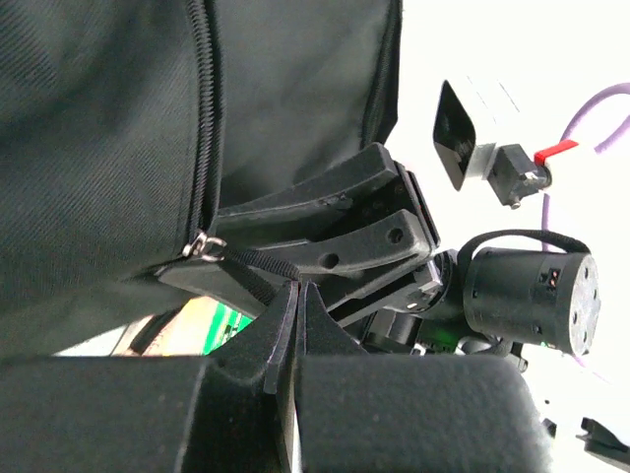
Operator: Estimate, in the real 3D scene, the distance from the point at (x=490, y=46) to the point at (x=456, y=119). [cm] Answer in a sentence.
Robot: The distance separating the point at (x=490, y=46) and the point at (x=456, y=119) is roughly 48.5 cm.
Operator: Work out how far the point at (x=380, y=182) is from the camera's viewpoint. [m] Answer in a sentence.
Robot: The point at (x=380, y=182) sits 0.201 m from the camera.
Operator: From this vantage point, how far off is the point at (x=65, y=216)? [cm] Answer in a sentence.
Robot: The estimated depth of the point at (x=65, y=216) from the camera is 12.2 cm.
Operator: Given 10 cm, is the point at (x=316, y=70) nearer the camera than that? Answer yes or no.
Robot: No
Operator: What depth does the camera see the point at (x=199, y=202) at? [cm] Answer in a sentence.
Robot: The distance between the lens and the point at (x=199, y=202) is 16.5 cm.
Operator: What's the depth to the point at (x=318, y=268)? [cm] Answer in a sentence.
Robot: The range from the camera to the point at (x=318, y=268) is 18.1 cm.
